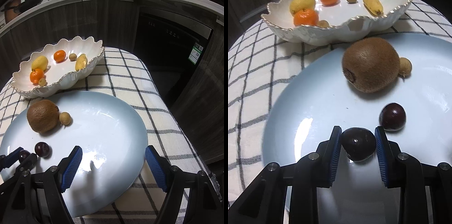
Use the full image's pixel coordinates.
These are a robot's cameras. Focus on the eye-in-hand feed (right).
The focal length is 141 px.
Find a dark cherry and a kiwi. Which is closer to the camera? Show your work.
Dark cherry: pixel (358, 142), depth ~ 10.2 cm
Kiwi: pixel (370, 64), depth ~ 12.6 cm
Comparison: 10.2 < 12.6
Closer to the camera: dark cherry
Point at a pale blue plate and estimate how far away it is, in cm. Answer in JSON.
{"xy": [305, 104], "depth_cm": 15.3}
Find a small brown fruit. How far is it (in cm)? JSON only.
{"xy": [405, 66], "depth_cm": 16.0}
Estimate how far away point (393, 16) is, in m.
0.163
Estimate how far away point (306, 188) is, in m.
0.049
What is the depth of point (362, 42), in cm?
13.6
